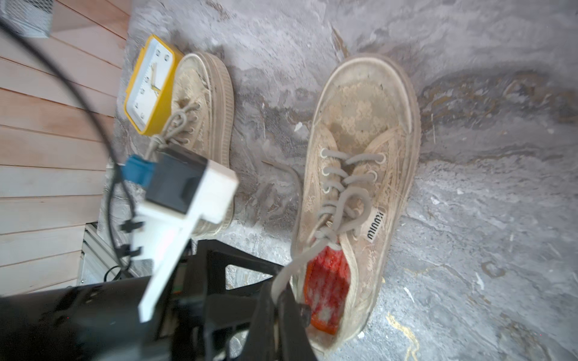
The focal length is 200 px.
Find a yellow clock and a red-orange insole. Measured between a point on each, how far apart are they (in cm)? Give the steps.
Yellow clock: at (149, 89), depth ≈ 35.1 cm
Red-orange insole: at (328, 277), depth ≈ 16.0 cm
Difference in the image plane ≈ 34.1 cm
Depth difference = 35.1 − 16.0 = 19.1 cm
Total distance = √(difference in the image plane² + depth difference²) = √(34.1² + 19.1²) = 39.1 cm
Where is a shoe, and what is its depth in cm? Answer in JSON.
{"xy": [366, 129], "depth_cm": 17.2}
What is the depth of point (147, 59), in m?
0.354
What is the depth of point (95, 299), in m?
0.114
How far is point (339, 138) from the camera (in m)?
0.179
